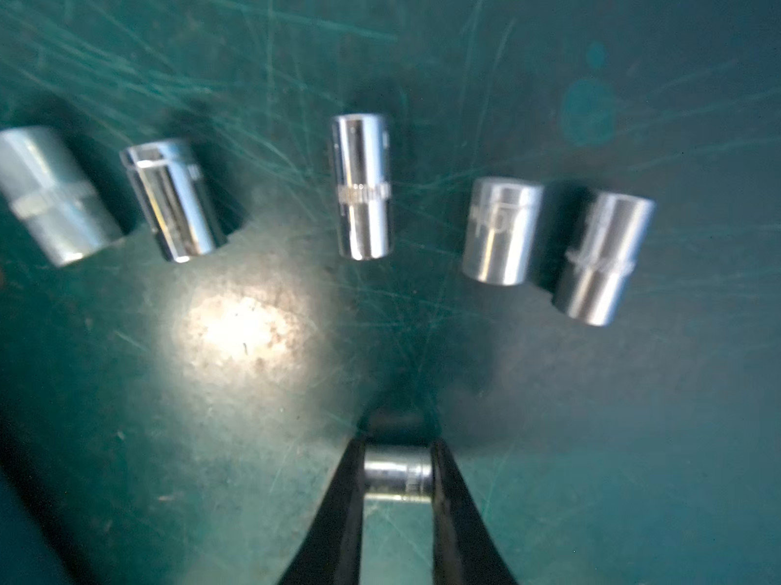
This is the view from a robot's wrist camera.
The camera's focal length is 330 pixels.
Query: What left-right and up-down translation of the end effector aligns it with the shiny chrome cylindrical socket seen at (24, 157), leaving depth alone?
Result: 6.6cm left; 8.0cm up
Query: Range to the shiny chrome cylindrical socket seen at (24, 157)?
Result: 6.0cm
